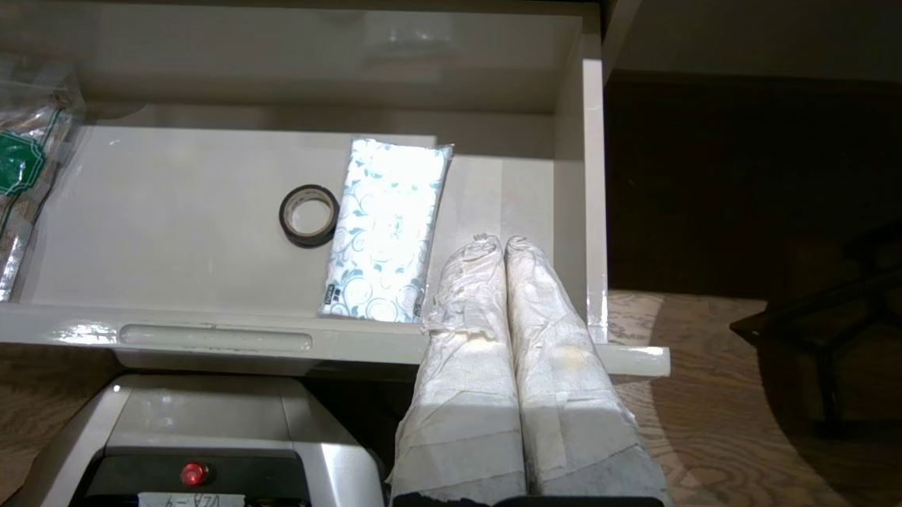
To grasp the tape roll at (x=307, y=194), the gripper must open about six centimetres.
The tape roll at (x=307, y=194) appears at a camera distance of fifty-five centimetres.
